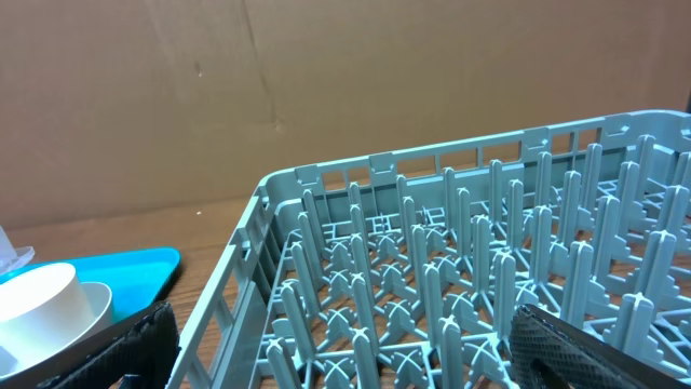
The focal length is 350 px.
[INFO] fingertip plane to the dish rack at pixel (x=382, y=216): 34.0 cm
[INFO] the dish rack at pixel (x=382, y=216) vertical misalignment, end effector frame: Down by 15.1 cm
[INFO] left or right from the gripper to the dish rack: Right
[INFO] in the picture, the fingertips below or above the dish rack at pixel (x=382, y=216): Below
